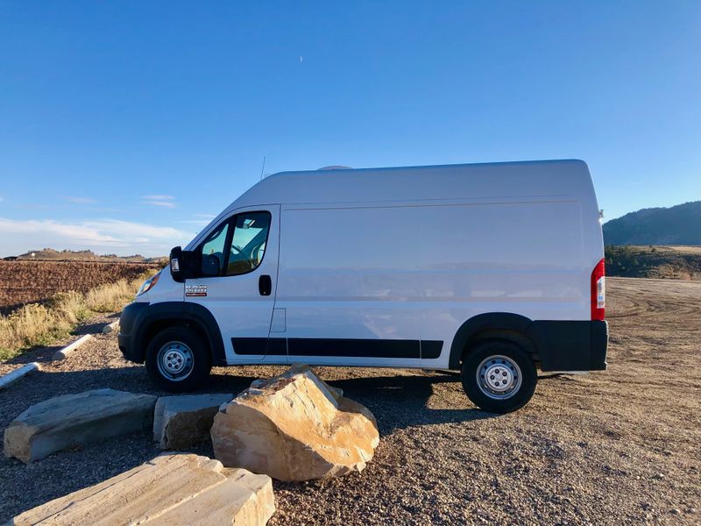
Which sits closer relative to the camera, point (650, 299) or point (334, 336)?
point (334, 336)

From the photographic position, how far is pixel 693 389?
22.4 feet

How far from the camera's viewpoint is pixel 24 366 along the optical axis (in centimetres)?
733

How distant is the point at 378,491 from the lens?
3.64m

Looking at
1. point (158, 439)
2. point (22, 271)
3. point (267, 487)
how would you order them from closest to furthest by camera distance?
point (267, 487)
point (158, 439)
point (22, 271)

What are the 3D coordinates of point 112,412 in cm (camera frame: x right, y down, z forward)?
(-232, 146, 471)

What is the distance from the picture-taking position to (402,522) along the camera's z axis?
3256 mm

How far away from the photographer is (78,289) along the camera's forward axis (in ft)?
84.1

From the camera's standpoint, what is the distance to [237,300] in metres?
5.91

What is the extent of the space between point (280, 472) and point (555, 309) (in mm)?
3385

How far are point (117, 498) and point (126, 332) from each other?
3.63m

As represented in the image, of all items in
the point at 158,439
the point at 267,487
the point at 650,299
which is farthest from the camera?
the point at 650,299

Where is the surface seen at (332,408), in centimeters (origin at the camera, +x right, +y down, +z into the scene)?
(-17, 135, 447)

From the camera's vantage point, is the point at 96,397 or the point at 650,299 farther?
the point at 650,299

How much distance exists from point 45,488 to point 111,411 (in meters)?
1.00

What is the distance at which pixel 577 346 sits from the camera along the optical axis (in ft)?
17.3

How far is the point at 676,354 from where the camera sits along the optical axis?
935cm

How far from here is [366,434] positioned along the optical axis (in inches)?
172

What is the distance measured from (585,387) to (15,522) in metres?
6.67

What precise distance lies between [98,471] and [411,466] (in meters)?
2.63

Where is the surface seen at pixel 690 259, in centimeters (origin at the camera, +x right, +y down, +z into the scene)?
(2915, -26, 4141)

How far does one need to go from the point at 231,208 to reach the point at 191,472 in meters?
3.51
